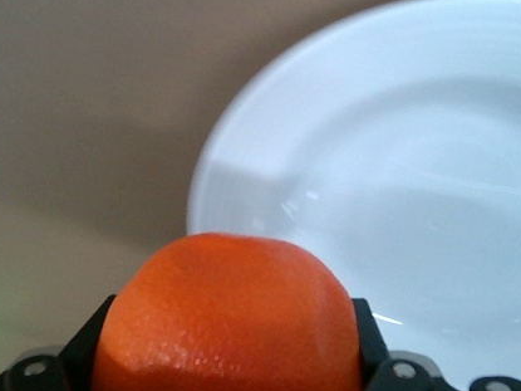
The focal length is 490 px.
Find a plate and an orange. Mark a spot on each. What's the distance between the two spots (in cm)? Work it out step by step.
Plate: at (460, 147), depth ≈ 20.7 cm
Orange: at (229, 346), depth ≈ 10.9 cm
Difference across the image ≈ 10.1 cm
Depth difference = 20.7 - 10.9 = 9.8 cm
Total distance = sqrt(difference across the image^2 + depth difference^2) = sqrt(10.1^2 + 9.8^2) = 14.1 cm
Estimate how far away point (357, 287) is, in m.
0.244
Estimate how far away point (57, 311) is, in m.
0.303
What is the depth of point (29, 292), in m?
0.301
